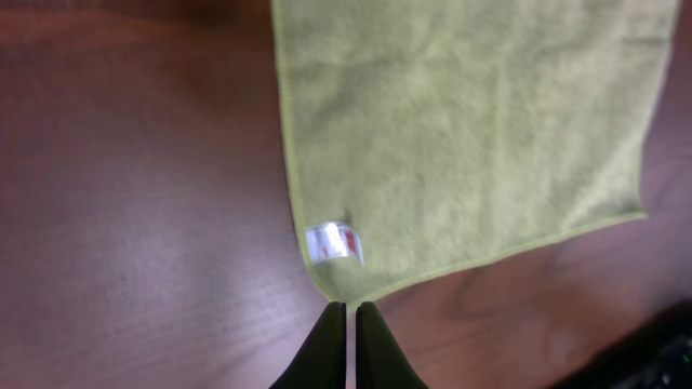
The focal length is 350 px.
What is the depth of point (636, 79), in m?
0.274
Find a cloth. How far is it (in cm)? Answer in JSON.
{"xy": [467, 104], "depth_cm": 22.7}
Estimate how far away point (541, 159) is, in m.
0.263
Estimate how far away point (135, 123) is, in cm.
16.5
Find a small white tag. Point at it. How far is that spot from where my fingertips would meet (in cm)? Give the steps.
Where the fingertips would meet: at (344, 319), depth ≈ 9.5 cm
Small white tag: at (332, 237), depth ≈ 22.0 cm
Forward = object depth − fingertip depth = 22.0 − 9.5 = 12.5 cm
Right of the fingertips ≈ -0.9 cm
Down from the fingertips ≈ -0.7 cm
Total distance = √(forward² + right² + down²) = √(12.5² + (-0.9)² + (-0.7)²) = 12.6 cm
